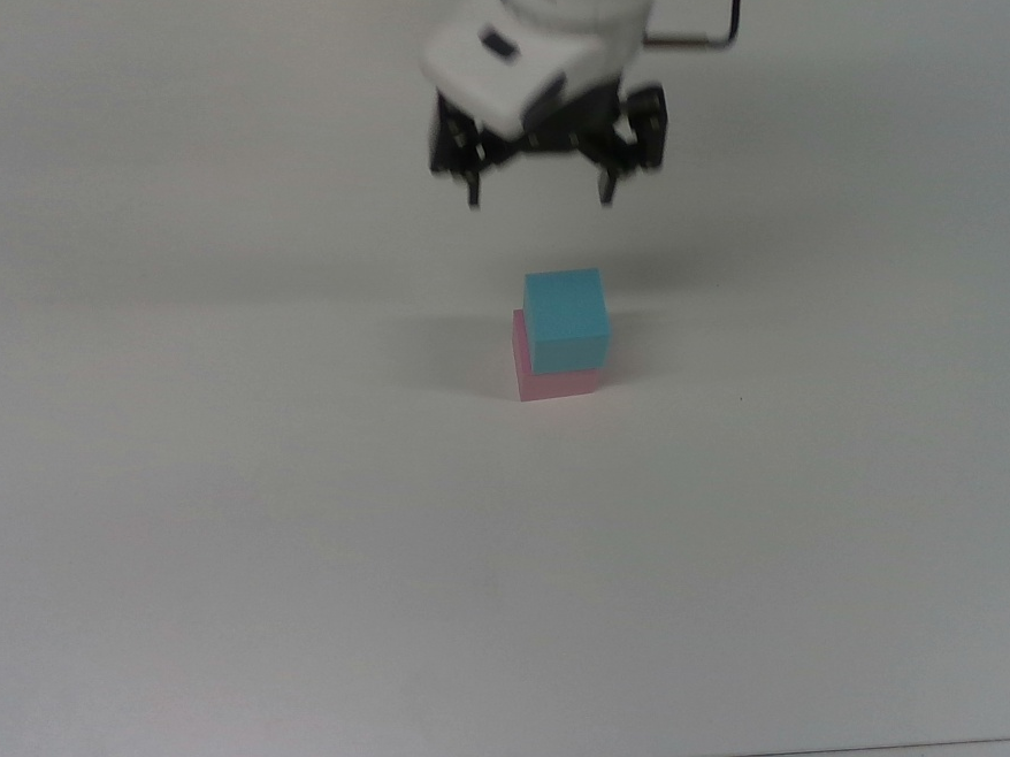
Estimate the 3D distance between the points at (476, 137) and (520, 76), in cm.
16.1
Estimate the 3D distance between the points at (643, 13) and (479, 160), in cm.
16.6
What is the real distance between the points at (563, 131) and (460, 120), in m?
0.066
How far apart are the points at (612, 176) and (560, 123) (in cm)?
10.5
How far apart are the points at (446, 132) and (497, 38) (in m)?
0.122
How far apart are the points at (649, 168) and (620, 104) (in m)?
0.057
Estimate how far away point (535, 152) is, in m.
0.649
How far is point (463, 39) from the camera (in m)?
0.510
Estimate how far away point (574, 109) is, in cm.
57.5
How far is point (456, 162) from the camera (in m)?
0.659
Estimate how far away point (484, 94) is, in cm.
50.4
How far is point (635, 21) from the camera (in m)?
0.519
